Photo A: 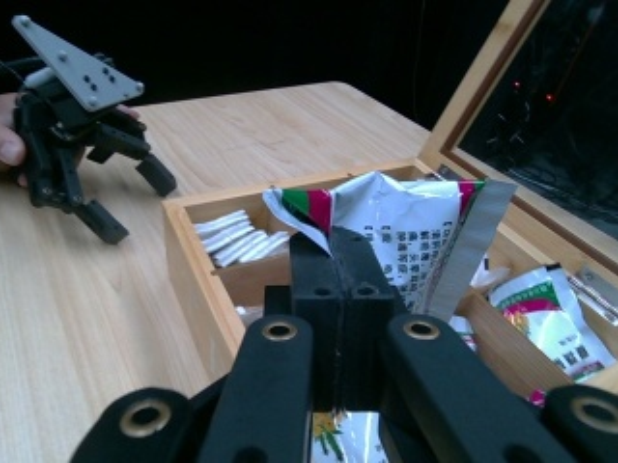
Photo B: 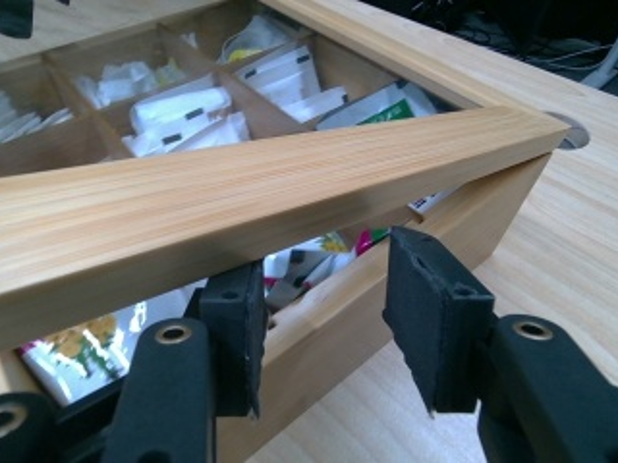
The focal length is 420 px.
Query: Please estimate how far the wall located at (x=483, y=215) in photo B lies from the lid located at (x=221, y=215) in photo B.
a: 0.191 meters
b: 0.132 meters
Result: b: 0.132 meters
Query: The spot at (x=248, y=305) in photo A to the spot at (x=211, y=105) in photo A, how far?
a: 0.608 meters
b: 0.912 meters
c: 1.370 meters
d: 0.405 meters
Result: d: 0.405 meters
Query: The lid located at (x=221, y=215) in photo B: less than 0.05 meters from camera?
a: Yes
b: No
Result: b: No
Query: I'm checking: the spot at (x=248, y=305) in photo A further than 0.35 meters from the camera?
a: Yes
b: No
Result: b: No
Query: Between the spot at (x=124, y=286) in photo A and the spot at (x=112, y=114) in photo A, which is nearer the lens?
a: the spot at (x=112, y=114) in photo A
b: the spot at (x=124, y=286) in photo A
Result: b: the spot at (x=124, y=286) in photo A
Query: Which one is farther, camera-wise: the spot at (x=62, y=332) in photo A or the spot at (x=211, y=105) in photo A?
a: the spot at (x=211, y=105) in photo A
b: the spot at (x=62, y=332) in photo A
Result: a: the spot at (x=211, y=105) in photo A
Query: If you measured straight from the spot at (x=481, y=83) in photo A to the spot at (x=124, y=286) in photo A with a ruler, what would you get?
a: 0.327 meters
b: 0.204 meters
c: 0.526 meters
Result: a: 0.327 meters
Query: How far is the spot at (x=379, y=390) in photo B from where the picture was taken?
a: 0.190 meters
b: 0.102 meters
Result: a: 0.190 meters
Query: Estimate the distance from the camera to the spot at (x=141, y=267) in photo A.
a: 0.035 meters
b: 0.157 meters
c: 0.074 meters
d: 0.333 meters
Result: d: 0.333 meters
